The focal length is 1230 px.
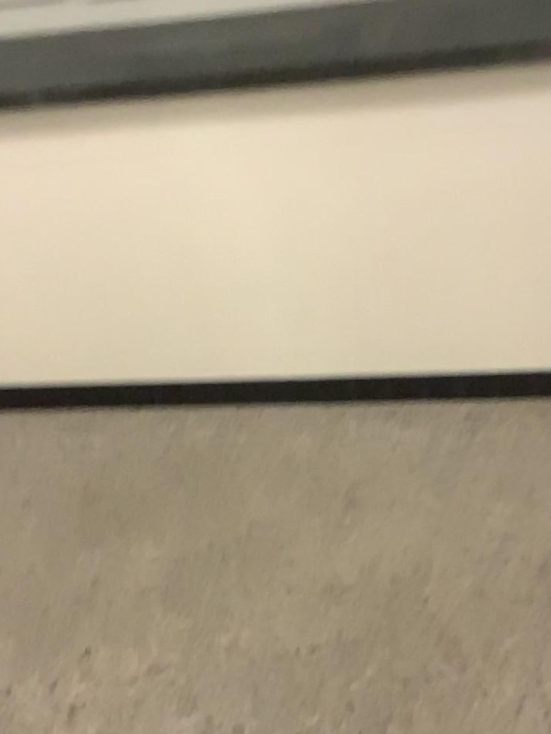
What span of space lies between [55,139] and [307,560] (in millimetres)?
1239

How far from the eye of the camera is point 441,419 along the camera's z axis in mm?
3349

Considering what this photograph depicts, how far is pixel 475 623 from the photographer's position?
8.91 ft

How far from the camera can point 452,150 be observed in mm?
2975

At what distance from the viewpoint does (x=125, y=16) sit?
324 centimetres

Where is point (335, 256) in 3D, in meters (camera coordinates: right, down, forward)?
(0.16, -0.29, 3.20)

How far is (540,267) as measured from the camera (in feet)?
10.2

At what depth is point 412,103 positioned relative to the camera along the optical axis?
2.92 metres

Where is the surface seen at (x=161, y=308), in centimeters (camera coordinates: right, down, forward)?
(-32, -16, 340)

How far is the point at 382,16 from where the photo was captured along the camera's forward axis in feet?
10.1

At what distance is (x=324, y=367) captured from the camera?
3.38m

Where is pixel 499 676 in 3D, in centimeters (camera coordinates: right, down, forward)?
(47, 65, 258)

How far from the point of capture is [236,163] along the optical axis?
3.11 metres
